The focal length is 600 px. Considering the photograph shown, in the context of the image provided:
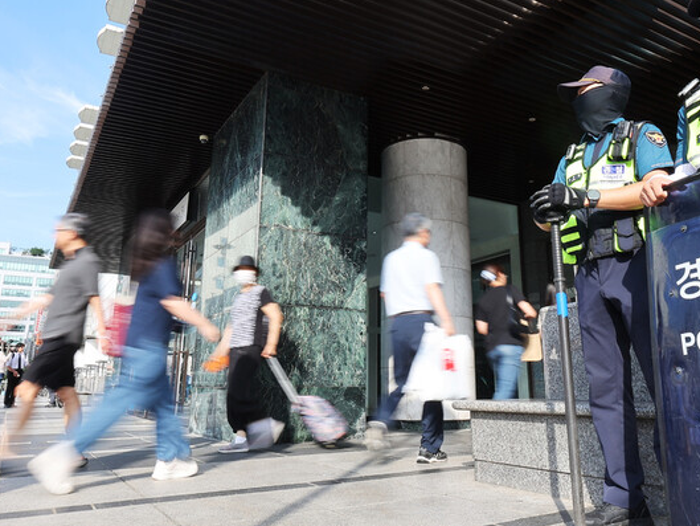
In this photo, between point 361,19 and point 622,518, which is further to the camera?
point 361,19

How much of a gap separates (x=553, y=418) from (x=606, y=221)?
1.28 meters

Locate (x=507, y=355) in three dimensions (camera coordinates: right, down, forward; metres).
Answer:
(1.74, 1.01, 6.52)

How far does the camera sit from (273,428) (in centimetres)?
555

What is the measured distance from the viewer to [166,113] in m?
9.39

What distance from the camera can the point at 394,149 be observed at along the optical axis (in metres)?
10.3

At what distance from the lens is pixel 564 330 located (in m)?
2.44

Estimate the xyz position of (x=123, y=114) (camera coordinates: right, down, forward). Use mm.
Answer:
(-3452, -2279, 9410)

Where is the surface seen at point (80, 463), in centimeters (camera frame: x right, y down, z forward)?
(-188, 140, 435)

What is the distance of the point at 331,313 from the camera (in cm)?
774

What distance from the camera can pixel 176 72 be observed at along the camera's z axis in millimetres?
8116

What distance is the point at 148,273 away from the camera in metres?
4.22

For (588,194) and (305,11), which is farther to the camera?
(305,11)

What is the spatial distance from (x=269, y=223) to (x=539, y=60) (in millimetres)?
4050

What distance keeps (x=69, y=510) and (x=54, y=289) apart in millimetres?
1687

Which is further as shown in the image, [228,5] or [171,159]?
[171,159]

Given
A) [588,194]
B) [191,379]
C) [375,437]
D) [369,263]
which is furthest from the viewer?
[369,263]

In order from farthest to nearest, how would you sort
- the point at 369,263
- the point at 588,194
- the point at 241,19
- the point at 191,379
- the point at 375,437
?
the point at 369,263 > the point at 191,379 > the point at 241,19 > the point at 375,437 > the point at 588,194

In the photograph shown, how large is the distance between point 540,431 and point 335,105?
19.9 ft

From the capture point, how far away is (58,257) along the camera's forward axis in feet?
58.2

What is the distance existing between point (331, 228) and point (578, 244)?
210 inches

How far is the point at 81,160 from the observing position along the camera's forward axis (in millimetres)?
15569

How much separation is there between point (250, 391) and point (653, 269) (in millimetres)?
4629
